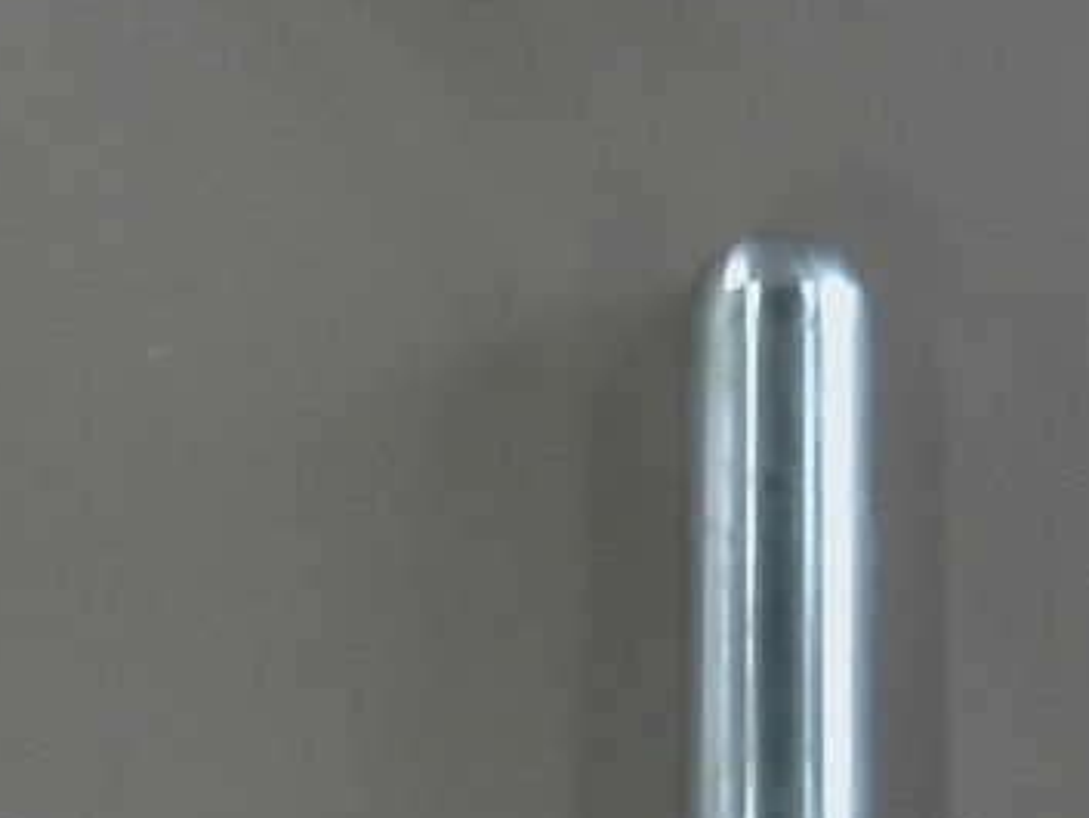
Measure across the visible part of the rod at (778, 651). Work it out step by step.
True size ~ 2.1 cm
Edges: (696, 651), (866, 652)
Size in the image = sqrt((866 - 696)**2 + (652 - 651)**2) = 170 px
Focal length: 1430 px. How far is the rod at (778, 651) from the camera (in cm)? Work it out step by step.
Distance from the camera = focal length * true size / size in the image = 1430 * 2.1 / 170 = 17.7 cm
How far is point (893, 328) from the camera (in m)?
0.194
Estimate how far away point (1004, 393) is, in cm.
19.3
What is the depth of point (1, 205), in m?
0.200
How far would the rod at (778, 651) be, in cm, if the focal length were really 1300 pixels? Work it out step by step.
Distance from the camera = focal length * true size / size in the image = 1300 * 2.1 / 170 = 16.1 cm
